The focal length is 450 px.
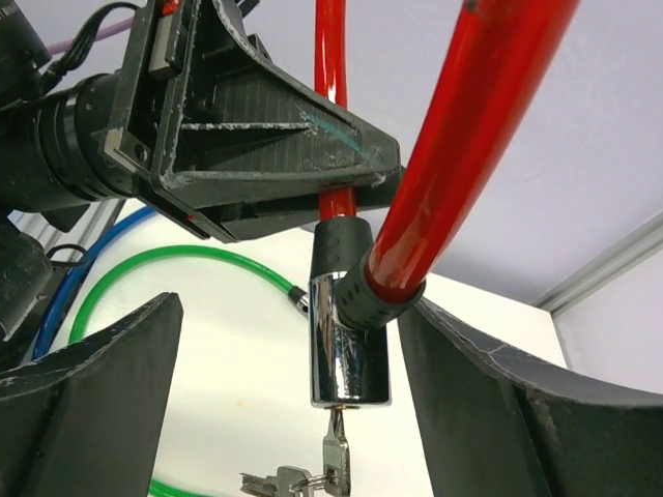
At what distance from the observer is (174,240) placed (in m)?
0.57

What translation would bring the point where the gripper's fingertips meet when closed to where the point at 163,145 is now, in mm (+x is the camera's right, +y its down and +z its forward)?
(-47, -55, 9)

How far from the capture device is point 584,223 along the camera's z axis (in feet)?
2.23

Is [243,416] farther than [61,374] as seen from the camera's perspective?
Yes

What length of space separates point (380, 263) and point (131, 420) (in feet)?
0.22

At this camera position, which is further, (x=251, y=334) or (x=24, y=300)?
(x=251, y=334)

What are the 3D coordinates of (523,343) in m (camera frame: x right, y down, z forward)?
(0.296, 0.147, 0.718)

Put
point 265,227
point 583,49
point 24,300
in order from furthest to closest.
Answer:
point 583,49 > point 24,300 > point 265,227

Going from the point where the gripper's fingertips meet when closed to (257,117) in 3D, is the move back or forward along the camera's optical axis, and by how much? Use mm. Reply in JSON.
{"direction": "forward", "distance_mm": 19}

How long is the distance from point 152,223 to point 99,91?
1.340ft

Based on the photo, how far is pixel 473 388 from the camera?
0.09 m

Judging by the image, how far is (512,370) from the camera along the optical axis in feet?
0.28

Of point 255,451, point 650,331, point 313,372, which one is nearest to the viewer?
point 313,372

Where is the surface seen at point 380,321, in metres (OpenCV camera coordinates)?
(0.012, 0.018, 0.112)

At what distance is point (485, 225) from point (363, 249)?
59.9 centimetres

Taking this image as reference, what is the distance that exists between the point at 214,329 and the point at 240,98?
38.9cm

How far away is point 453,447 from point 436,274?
648mm

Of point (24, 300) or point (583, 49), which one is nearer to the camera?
point (24, 300)

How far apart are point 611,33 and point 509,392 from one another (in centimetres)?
54.2

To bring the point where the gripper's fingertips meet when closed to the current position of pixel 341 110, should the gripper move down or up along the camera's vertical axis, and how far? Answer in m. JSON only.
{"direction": "up", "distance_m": 0.066}

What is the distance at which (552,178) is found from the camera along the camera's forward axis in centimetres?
62.6

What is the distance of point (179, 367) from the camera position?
47.2 cm

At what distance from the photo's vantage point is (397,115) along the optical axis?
0.57m

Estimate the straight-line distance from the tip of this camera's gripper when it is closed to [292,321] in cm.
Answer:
42.8

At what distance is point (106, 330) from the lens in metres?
0.10

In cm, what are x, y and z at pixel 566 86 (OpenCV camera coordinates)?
(26.4, -18.4, 52.9)

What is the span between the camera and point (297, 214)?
0.17 meters
